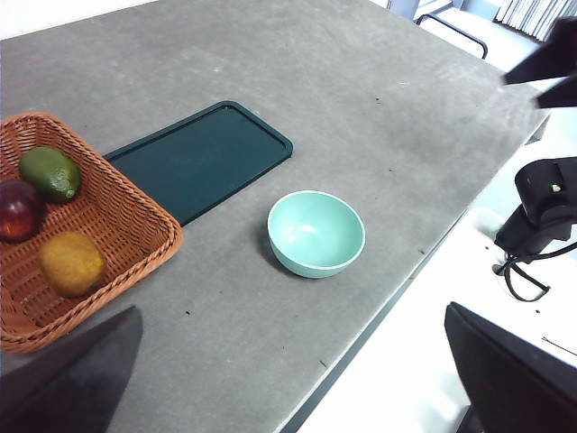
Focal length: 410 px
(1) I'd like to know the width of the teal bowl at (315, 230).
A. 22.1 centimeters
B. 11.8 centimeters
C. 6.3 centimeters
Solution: B
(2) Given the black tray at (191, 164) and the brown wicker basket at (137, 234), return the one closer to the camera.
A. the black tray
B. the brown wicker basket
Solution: B
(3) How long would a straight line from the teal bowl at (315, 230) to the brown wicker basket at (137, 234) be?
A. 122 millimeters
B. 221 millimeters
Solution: B
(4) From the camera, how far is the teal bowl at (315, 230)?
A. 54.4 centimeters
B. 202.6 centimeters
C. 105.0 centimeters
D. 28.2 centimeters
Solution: A
